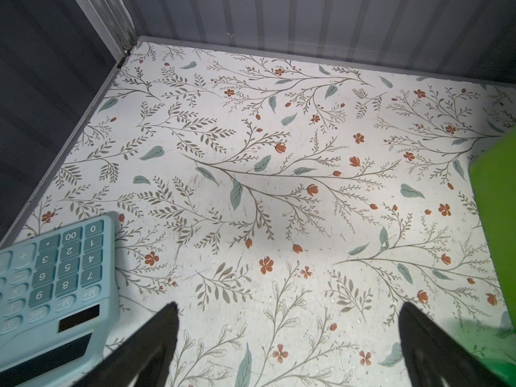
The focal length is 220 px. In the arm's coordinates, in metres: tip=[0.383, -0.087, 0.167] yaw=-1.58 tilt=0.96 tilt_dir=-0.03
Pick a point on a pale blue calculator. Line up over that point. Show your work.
Pale blue calculator: pixel (39, 289)
Spot straight below the gripper: (280, 317)
Gap right in the picture: about -0.229 m
Gap up in the picture: about 0.024 m
Picture right, in the arm's axes = (cos(yaw), sin(yaw)) = (cos(-1.58), sin(-1.58)) = (-0.009, -1.000)
Picture up, in the arm's axes = (-sin(yaw), cos(yaw)) = (1.000, -0.009)
Move = gap right * picture right + gap up * picture up = -0.229 * (-0.009, -1.000) + 0.024 * (1.000, -0.009) = (0.026, 0.229) m
Goal = tip + move = (0.383, -0.087) + (0.026, 0.229) = (0.409, 0.142) m
Distance to move = sqrt(0.026^2 + 0.229^2) = 0.230 m
Lined up to begin with (within 0.02 m)? 0.230 >= 0.02, so no
